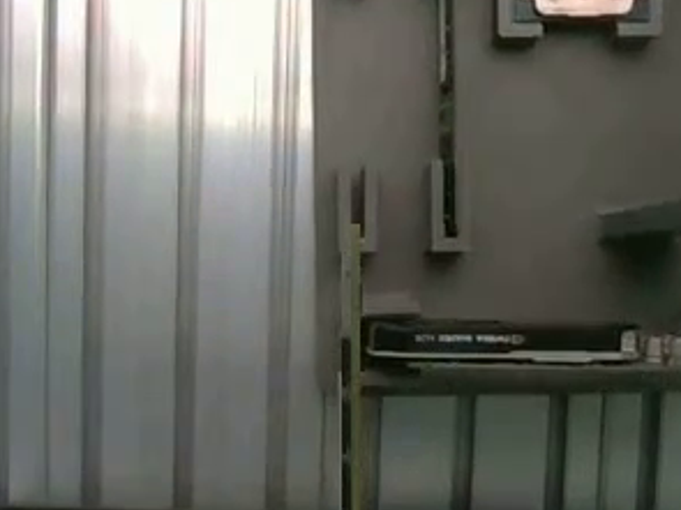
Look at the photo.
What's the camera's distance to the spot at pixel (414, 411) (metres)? Close to 0.383 metres.
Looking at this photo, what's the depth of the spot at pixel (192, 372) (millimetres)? Estimated at 379 millimetres.
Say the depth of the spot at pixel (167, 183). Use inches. Roughly 15.0 inches.
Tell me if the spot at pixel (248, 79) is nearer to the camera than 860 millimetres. Yes
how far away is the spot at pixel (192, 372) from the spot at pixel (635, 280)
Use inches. About 7.4 inches.
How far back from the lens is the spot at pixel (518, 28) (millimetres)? That's 369 millimetres.
